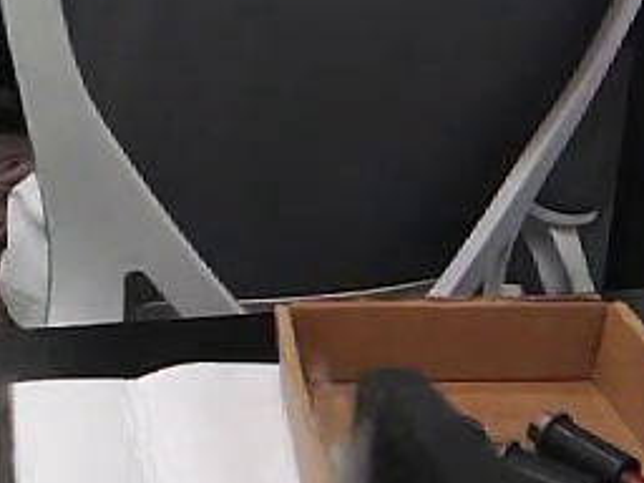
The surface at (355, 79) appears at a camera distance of 0.757 m.
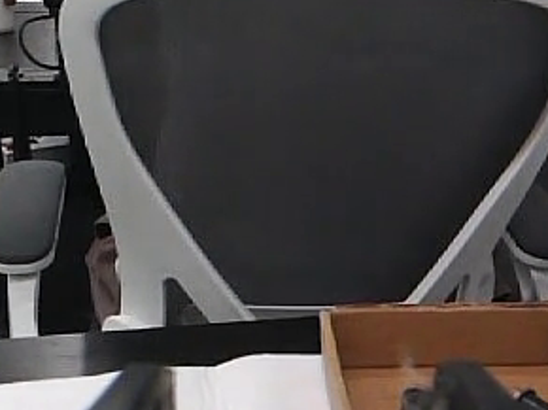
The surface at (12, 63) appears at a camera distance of 1.452 m.
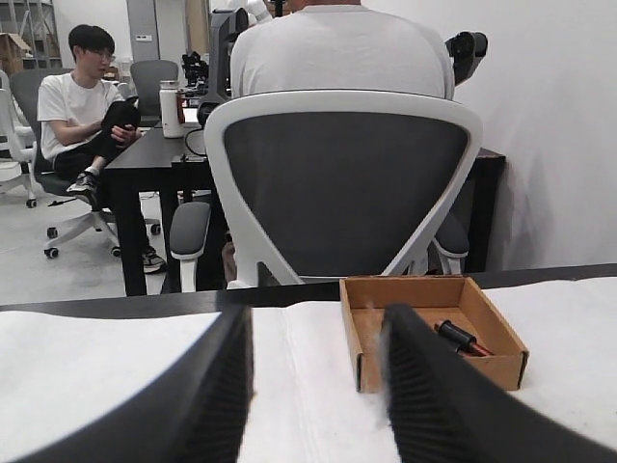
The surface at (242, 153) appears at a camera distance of 0.706 m.
